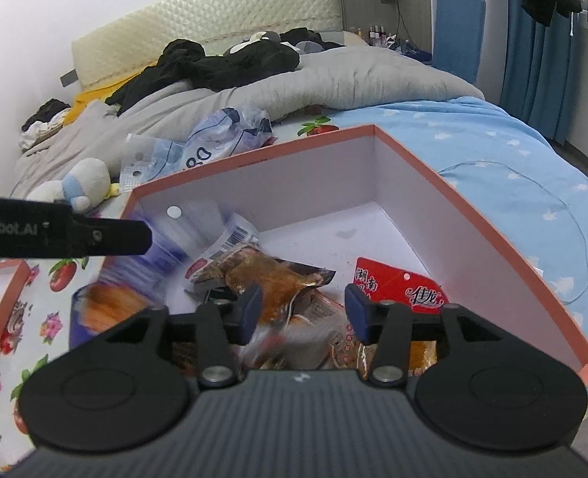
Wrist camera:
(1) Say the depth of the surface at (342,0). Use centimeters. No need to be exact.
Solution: Somewhere near 138 centimeters.
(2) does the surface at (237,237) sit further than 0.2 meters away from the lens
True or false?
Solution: true
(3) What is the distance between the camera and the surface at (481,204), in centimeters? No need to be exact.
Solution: Depth: 35 centimeters.
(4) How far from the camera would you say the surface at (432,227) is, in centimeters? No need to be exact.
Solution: Depth: 26 centimeters.
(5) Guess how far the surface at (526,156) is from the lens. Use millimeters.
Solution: Approximately 419 millimeters.
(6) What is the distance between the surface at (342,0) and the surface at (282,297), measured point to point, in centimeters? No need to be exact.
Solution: I get 196 centimeters.
